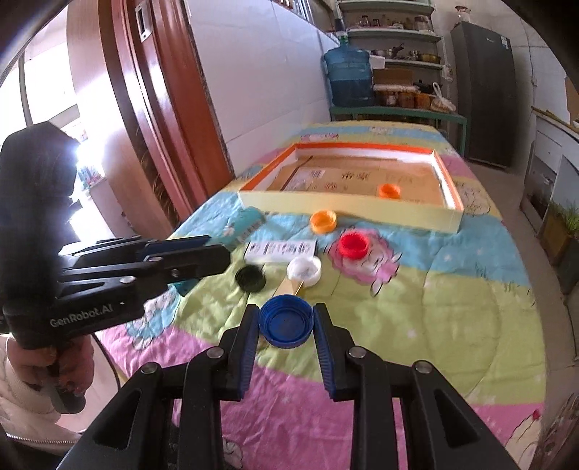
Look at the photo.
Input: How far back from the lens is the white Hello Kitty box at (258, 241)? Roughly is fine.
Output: I can't answer that: there isn't a white Hello Kitty box in the photo.
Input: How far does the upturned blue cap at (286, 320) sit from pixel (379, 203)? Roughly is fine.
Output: 18 centimeters
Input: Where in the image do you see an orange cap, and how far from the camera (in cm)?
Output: (323, 221), 26 centimeters
